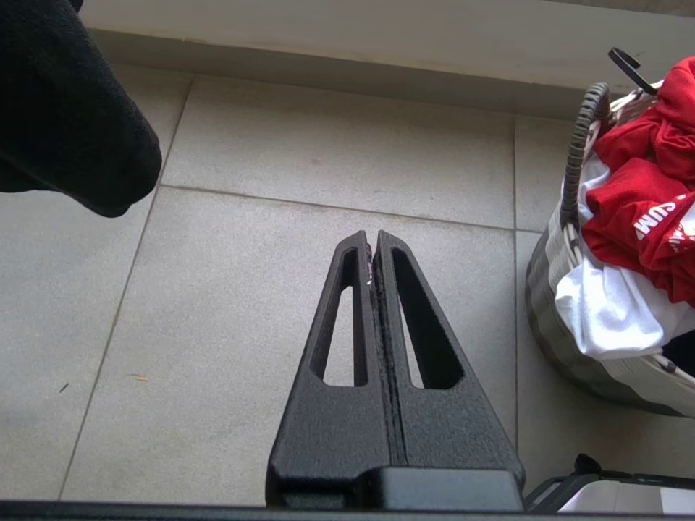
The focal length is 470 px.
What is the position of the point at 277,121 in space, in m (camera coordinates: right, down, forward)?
(-0.122, -0.243, 0.824)

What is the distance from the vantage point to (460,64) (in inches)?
30.53

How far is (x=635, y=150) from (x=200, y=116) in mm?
657

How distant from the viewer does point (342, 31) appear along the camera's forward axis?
741 millimetres

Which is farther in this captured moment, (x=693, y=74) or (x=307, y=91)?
(x=307, y=91)

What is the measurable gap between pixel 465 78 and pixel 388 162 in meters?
0.19

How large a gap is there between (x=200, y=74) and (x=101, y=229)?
333 millimetres

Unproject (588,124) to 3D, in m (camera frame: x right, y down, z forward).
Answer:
(0.194, -0.111, 0.392)

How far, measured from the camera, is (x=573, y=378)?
63.2 cm

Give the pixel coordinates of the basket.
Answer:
(588, 362)

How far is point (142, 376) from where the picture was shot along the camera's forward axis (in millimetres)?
663

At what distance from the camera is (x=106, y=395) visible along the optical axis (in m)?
0.65

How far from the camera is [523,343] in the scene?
72.3cm

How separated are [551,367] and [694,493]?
0.29 meters

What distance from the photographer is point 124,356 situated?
671 mm

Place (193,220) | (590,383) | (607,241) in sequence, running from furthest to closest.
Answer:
(193,220), (590,383), (607,241)

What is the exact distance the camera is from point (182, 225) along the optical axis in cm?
74.7

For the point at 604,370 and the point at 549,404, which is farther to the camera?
the point at 549,404
